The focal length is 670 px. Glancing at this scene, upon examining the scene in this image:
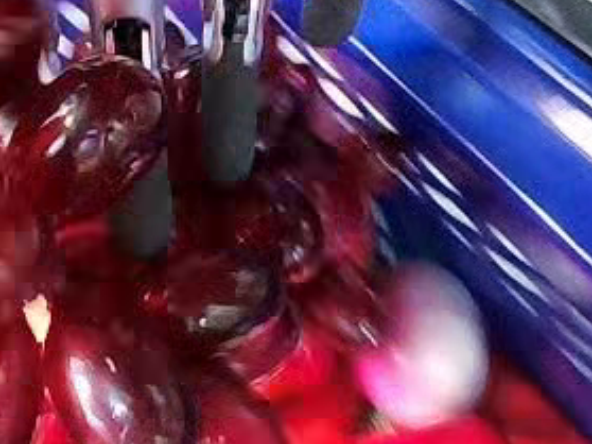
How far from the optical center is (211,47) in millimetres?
128

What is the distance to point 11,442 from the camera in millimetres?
91

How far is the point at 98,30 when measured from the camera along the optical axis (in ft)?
0.40

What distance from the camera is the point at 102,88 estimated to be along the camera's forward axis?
0.11 meters

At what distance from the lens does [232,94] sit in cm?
13.7

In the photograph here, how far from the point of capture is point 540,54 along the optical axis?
18.3 centimetres

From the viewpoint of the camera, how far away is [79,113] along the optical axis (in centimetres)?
10.2

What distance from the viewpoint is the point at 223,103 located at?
5.46 inches

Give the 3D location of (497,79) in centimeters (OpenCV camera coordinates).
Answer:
(5.2, -3.8, 19.1)

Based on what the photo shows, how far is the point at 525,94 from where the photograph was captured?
0.19 metres
